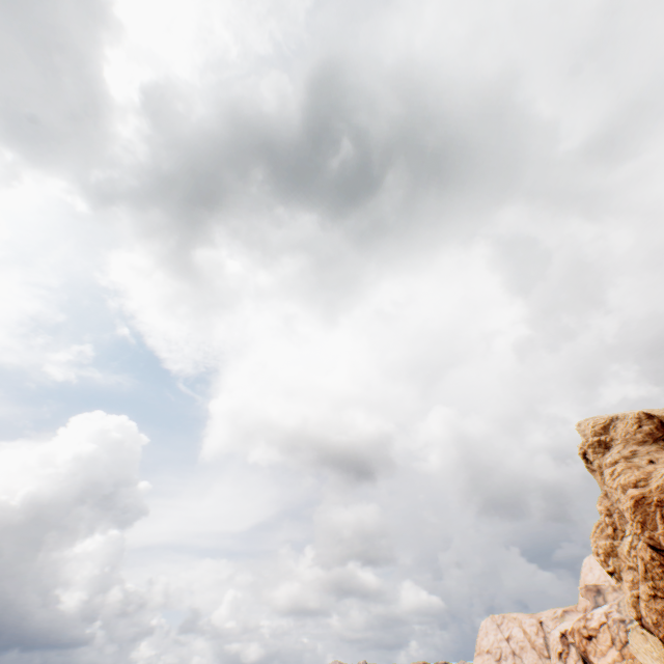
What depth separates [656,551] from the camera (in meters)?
23.3

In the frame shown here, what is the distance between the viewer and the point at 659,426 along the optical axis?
1297 inches

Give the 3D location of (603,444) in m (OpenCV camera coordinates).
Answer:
(29.60, 12.28, 36.22)

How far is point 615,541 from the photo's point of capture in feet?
92.6

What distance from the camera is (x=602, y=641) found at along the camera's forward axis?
75.1m

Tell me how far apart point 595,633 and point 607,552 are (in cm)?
7900

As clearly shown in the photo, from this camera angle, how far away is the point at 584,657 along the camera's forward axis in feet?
258

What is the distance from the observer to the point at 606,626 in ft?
248

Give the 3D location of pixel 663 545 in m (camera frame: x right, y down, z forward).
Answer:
(22.75, 14.63, 22.78)

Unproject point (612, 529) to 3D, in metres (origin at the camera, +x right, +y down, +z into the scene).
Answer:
(24.14, 17.00, 28.56)

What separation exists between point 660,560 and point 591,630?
84966 mm

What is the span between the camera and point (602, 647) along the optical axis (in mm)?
74688

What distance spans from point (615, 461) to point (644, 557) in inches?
474

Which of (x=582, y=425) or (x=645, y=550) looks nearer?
(x=645, y=550)

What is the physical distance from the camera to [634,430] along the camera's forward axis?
3422cm

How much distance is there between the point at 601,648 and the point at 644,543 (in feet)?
280

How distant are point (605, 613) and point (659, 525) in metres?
86.2

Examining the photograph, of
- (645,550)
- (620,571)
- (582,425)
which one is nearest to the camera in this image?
(645,550)

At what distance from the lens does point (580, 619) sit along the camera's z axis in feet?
262

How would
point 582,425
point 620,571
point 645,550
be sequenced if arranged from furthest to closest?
point 582,425 > point 620,571 > point 645,550

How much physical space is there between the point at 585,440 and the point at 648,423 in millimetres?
6125
